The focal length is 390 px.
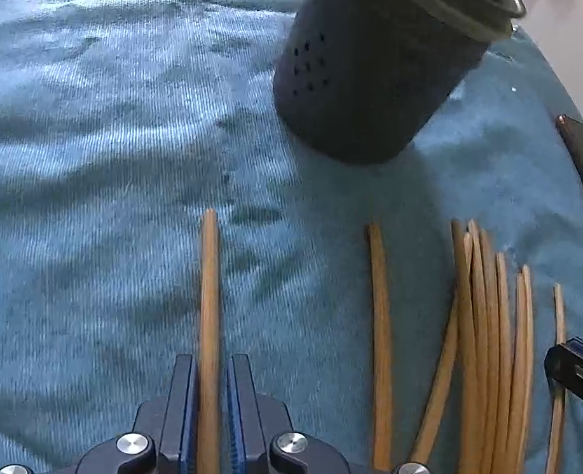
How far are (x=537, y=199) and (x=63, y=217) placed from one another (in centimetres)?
27.1

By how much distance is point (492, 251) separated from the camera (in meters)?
0.188

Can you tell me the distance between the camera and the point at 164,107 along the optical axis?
0.160 meters

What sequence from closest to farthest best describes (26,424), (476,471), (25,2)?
(26,424) → (476,471) → (25,2)

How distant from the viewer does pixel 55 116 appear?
0.466ft

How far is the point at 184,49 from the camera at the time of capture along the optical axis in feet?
0.589

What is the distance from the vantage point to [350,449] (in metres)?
0.126

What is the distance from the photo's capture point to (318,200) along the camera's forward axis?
16.4 centimetres

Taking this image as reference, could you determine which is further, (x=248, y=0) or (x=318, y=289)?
(x=248, y=0)

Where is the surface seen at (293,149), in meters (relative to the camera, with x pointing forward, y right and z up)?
(0.171, 0.002, 0.039)

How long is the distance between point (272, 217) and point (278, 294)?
31 mm

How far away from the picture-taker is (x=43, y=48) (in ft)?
0.512

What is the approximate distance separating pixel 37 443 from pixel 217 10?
0.766ft

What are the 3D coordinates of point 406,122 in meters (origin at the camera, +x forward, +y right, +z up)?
(0.158, 0.050, 0.048)

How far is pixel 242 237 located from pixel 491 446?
14.4 cm

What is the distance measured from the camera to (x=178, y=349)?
0.400ft

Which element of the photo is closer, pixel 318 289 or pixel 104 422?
pixel 104 422
